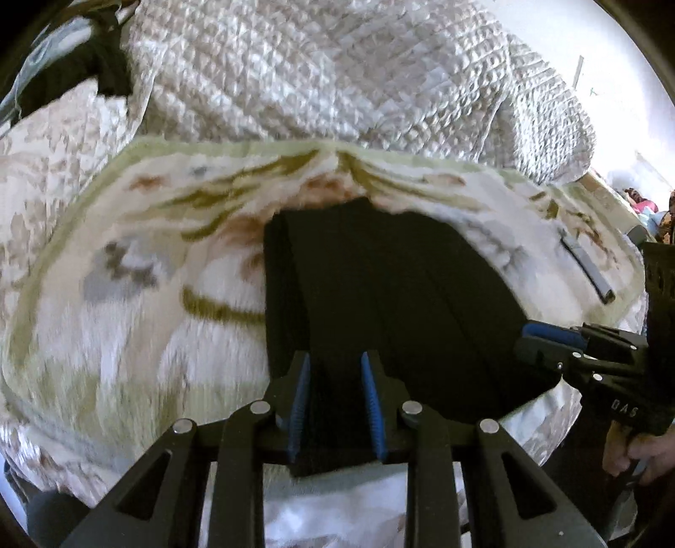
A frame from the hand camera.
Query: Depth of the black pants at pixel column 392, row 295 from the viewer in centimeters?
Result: Roughly 18 cm from the viewpoint.
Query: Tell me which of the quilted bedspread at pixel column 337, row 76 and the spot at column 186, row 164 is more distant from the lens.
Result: The quilted bedspread at pixel column 337, row 76.
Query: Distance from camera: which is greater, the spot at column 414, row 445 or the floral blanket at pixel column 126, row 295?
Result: The floral blanket at pixel column 126, row 295 is the more distant one.
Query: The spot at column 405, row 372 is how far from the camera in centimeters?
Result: Roughly 14 cm from the viewpoint.
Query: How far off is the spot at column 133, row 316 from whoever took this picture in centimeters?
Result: Looks like 14 cm.
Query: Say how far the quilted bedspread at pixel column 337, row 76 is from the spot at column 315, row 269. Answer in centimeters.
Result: The distance is about 45 cm.
